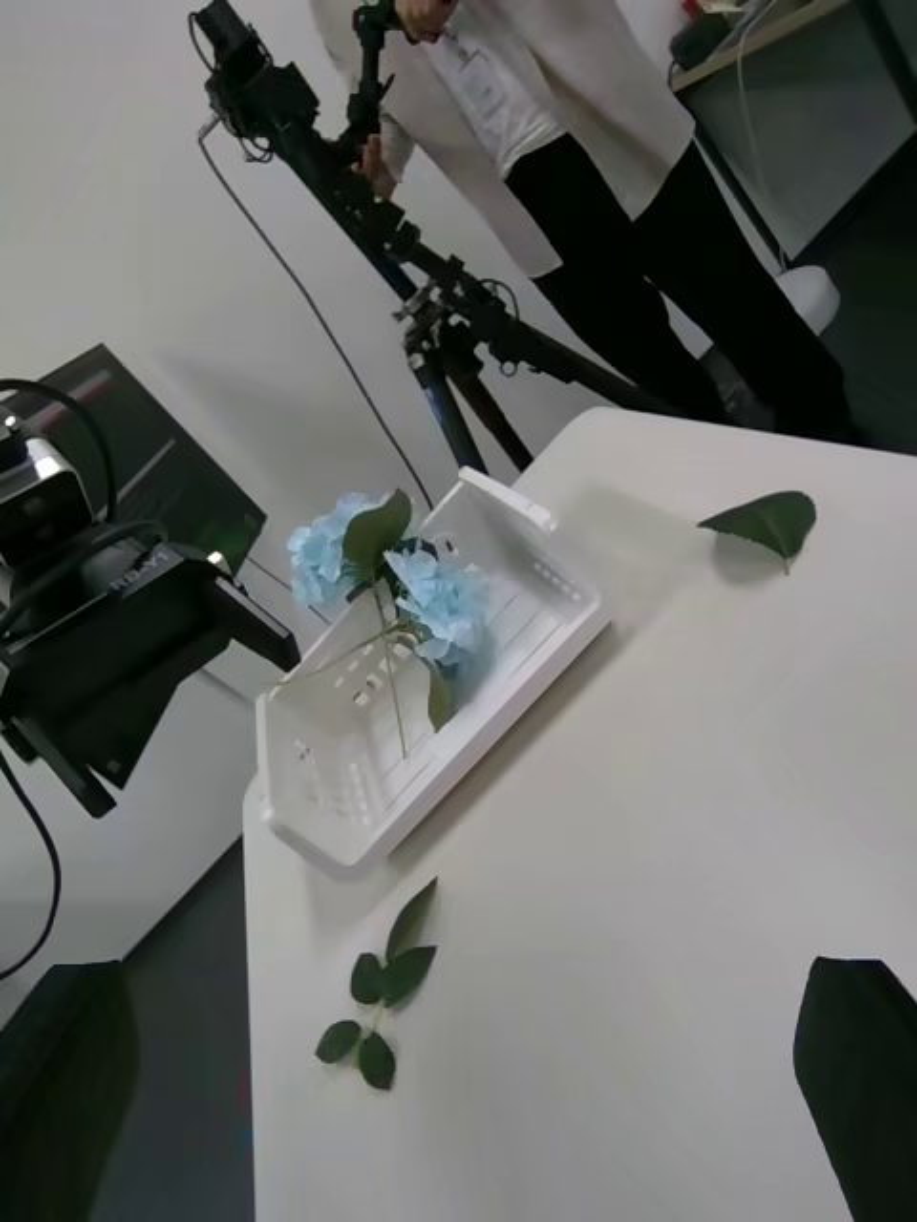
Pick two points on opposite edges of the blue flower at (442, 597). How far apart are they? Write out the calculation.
Actual span ≈ 11.3 cm
Opposite edges: (431, 555), (459, 662)
Apparent span = √((459 - 431)² + (662 - 555)²) = 111 px
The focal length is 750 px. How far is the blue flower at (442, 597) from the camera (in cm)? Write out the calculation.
Depth = focal length × actual span / apparent span = 750 × 11.3 / 111 = 76.4 cm
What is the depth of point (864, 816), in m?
0.401
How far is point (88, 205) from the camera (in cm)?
198.3
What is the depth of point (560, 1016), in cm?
46.1
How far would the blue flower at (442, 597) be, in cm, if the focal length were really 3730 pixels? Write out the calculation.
Depth = focal length × actual span / apparent span = 3730 × 11.3 / 111 = 379.7 cm
